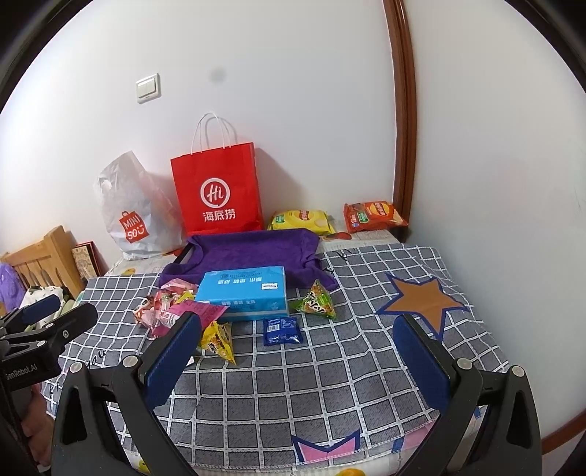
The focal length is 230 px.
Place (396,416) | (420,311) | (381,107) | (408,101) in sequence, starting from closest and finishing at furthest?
(396,416) → (420,311) → (408,101) → (381,107)

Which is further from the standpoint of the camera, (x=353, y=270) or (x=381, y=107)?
(x=381, y=107)

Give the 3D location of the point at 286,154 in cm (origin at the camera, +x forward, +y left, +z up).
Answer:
(63.9, 3.6, 28.5)

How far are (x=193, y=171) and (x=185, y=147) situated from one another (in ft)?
0.446

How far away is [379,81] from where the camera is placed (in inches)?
20.80

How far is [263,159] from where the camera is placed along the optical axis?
637 millimetres

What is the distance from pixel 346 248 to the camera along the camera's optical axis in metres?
0.581

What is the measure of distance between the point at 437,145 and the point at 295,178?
1.454ft

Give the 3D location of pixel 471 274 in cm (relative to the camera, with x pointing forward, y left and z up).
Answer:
(42.6, -42.1, -6.1)

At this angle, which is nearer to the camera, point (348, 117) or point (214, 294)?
point (214, 294)

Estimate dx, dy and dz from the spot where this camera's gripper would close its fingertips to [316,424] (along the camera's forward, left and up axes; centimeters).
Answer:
(8.2, -2.1, -17.4)

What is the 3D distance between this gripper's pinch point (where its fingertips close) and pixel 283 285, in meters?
0.240

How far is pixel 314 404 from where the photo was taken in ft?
0.774

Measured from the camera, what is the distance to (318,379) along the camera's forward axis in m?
0.265

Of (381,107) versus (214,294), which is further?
(381,107)

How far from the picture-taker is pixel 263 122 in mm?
580

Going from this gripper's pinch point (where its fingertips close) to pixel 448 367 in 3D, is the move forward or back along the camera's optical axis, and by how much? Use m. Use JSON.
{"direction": "back", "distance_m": 0.071}

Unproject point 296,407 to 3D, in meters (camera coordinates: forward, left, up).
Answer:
(0.233, 0.001, -0.199)

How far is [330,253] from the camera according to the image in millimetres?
541

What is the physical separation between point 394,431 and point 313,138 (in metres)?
0.704

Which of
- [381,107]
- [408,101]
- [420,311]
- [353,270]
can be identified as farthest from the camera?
[381,107]

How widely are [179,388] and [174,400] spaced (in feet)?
0.068

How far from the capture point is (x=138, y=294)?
0.423 metres

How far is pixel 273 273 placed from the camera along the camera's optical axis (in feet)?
1.291

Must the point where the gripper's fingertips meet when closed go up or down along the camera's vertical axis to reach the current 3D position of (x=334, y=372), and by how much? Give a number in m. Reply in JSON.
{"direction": "down", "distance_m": 0.131}

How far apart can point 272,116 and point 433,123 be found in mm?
466

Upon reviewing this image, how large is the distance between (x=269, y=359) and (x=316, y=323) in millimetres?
104
